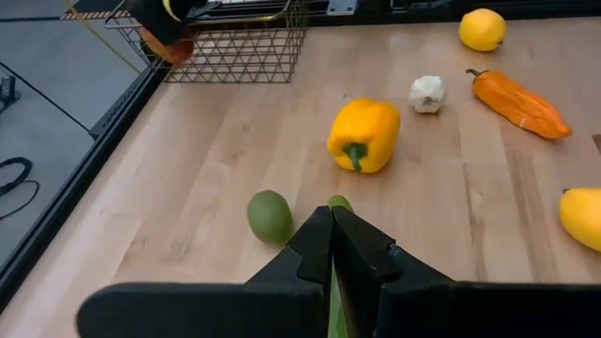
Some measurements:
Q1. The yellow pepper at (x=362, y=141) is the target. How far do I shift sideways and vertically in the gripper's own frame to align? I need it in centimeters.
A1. right 5.1cm, then down 2.3cm

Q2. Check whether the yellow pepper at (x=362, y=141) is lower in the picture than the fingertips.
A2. no

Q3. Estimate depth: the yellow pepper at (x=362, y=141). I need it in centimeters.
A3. roughly 32.0cm

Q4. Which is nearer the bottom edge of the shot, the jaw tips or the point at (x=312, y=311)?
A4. the point at (x=312, y=311)

